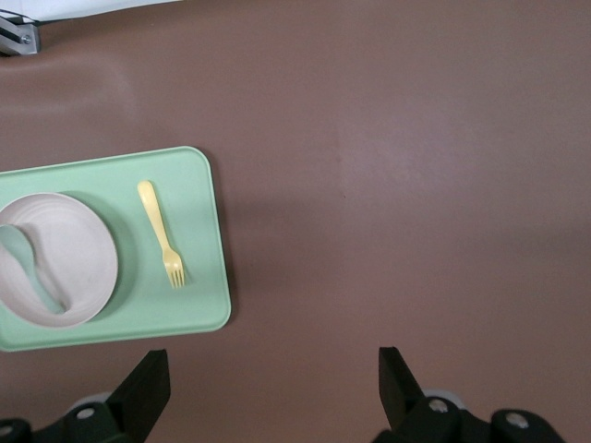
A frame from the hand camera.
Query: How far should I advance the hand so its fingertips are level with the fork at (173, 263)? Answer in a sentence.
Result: Counting only the direction the gripper points, the fork at (173, 263) is ahead of the jaw tips by 34.8 cm.
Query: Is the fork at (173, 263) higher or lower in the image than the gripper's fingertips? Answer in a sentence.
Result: In the image, the fork at (173, 263) appears higher than the gripper's fingertips.
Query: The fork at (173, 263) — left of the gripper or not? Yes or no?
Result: Yes.
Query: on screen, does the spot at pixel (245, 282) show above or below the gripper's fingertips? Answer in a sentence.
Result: The spot at pixel (245, 282) appears above the gripper's fingertips in the 2D image.
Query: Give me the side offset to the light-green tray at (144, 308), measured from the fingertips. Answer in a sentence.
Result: Measured sideways from the fingers, the position of the light-green tray at (144, 308) is 21.2 cm to the left.
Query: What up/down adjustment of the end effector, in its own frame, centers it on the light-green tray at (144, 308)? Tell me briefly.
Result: You'd move 10.8 cm down.
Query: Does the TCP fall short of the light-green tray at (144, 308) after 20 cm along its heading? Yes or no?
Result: Yes.
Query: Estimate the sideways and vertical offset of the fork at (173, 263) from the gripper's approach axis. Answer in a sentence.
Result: The gripper should go 16.5 cm to the left and 3.9 cm down.
